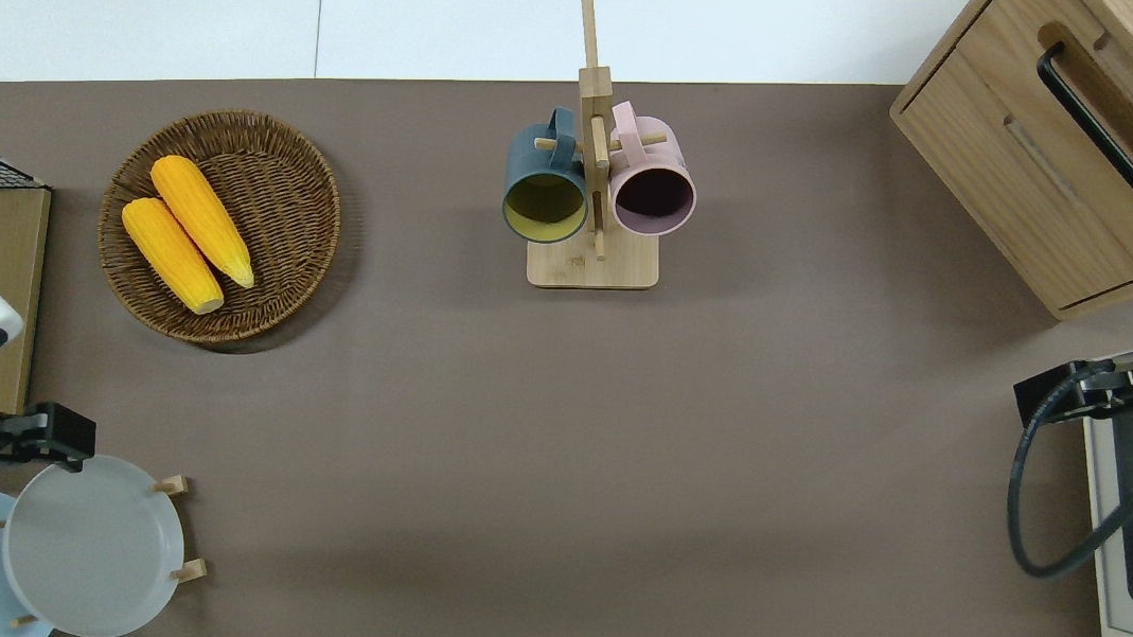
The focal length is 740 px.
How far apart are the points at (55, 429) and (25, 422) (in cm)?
1.7
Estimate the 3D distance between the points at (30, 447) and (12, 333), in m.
0.125
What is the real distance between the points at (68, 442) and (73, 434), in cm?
1.1
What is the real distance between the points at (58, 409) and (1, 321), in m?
0.100
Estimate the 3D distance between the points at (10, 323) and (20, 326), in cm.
0.8
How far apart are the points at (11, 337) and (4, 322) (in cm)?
1.4
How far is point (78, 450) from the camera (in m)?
0.532
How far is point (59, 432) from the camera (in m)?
0.509
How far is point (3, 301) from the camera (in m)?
0.441
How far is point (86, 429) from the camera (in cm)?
54.8
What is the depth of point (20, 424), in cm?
49.7
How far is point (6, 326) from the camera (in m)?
0.438
